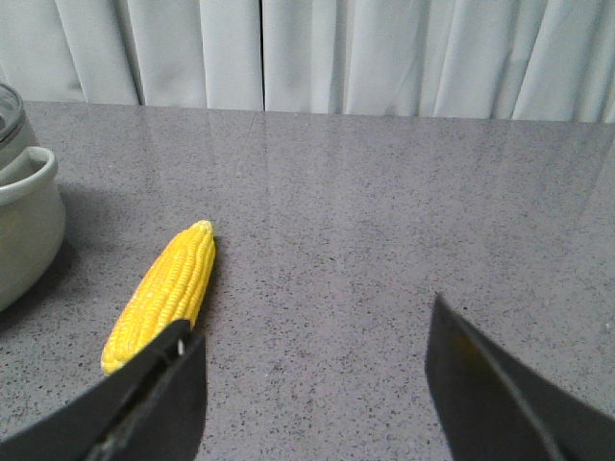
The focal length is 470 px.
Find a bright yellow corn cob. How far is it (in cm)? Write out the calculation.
Position in the image: (169, 293)
Edges: (138, 286), (194, 320)
Apparent size = √((194 - 138)² + (320 - 286)²) = 66 px
Actual size ≈ 5.0 cm
Depth = focal length × actual size / apparent size = 470 × 5.0 / 66 = 35.6 cm
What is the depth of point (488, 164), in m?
0.620
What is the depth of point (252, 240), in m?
0.478
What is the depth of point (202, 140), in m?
0.661
